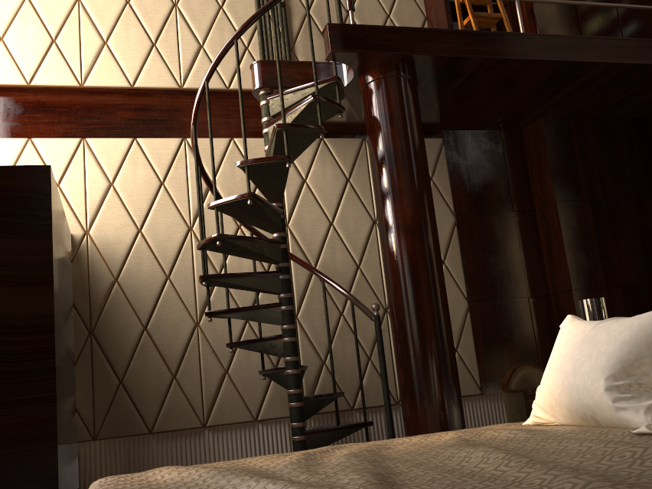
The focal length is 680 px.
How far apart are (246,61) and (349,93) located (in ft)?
2.86

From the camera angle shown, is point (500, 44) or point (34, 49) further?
point (34, 49)

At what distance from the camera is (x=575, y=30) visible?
15.6 ft

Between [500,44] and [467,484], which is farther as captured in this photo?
[500,44]

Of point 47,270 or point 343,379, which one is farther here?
point 343,379

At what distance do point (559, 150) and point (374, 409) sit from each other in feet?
7.19

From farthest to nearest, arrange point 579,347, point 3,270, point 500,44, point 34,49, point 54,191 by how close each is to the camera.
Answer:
point 34,49 > point 500,44 > point 54,191 > point 3,270 > point 579,347

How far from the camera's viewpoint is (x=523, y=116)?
4.71 meters

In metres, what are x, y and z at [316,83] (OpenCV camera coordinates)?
(-0.05, -0.84, 3.52)

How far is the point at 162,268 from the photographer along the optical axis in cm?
403

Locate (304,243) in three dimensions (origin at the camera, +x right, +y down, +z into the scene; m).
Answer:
(-0.14, 0.00, 4.31)

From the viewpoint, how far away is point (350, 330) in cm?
427

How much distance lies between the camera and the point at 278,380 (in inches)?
145

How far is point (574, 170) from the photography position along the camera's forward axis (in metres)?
4.73

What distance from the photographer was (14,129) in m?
4.05

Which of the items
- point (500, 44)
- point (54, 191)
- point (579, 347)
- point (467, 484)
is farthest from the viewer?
point (500, 44)

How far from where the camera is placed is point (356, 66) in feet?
12.0

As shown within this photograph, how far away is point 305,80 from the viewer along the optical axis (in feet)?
12.7

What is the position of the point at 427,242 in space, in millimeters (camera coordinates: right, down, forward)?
(521, -12, 3502)

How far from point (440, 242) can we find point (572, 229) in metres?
0.90

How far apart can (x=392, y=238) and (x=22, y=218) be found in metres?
1.77

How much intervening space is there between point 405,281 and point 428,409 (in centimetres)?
64

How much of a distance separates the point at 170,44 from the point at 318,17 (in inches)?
41.7
